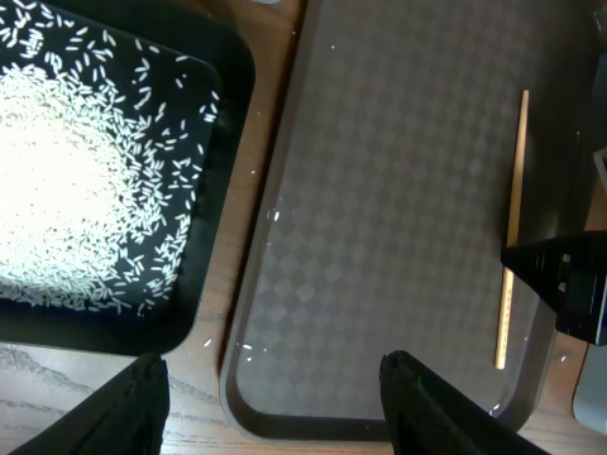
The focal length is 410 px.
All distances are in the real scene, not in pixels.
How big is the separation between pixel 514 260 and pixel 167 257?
0.895ft

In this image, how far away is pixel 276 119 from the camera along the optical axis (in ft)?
0.90

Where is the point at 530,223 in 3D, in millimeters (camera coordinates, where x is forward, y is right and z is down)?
(377, 199, -4)

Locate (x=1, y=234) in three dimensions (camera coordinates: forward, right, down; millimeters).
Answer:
(214, -168, 4)

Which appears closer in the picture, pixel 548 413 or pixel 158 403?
pixel 158 403

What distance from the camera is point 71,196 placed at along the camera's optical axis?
0.23m

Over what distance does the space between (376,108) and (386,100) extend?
1.0cm

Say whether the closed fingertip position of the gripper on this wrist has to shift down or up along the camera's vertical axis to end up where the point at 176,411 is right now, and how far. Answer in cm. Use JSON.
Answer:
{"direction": "down", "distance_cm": 9.0}

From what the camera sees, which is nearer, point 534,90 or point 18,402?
point 18,402

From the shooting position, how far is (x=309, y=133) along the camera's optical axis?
0.28 m

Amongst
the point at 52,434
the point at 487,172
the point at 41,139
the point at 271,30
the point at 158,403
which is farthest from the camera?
the point at 487,172

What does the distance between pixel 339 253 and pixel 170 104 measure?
6.07 inches

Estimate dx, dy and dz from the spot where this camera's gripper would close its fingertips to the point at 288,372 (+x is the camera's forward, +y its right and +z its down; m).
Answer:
(0.203, -0.003, 0.071)

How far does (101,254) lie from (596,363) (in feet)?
1.51

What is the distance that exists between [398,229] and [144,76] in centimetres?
20.8

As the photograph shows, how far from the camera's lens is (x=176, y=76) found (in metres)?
0.24

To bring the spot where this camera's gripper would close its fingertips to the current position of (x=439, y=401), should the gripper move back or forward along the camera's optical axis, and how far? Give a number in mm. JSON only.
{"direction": "back", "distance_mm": 24}

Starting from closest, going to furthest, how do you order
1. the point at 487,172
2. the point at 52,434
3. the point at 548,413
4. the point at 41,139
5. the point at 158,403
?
1. the point at 52,434
2. the point at 158,403
3. the point at 41,139
4. the point at 487,172
5. the point at 548,413

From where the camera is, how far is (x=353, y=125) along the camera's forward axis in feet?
0.97

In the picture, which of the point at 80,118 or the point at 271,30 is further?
the point at 271,30

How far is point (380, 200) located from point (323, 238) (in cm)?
5.3

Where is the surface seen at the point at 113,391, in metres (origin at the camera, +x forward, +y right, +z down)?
(0.072, -0.035, 0.030)

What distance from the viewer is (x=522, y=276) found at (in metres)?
0.34

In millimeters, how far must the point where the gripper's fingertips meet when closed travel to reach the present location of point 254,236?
177

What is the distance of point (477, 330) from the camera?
36.7 centimetres

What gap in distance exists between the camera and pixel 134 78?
0.23 metres

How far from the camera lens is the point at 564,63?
1.218 ft
